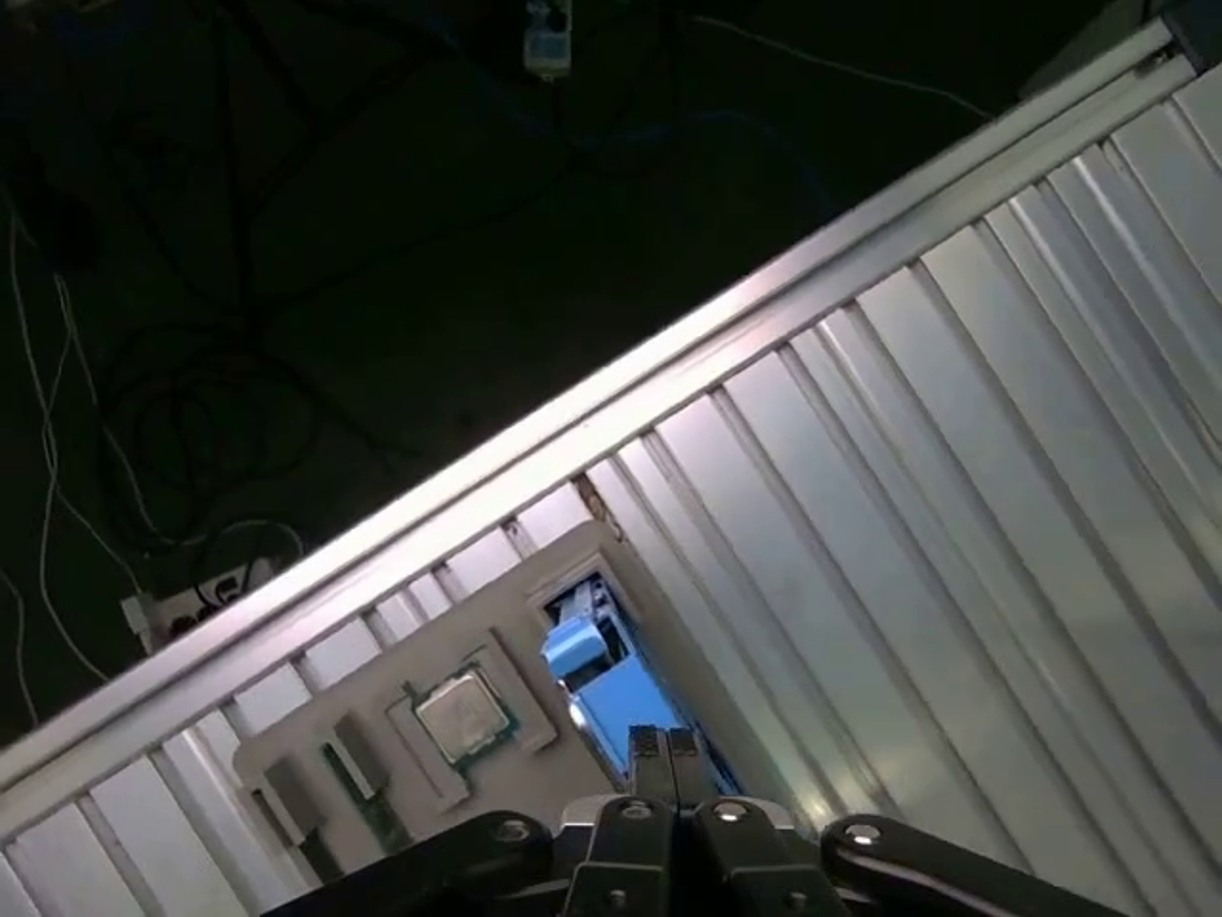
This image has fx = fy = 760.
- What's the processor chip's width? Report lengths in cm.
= 3.4
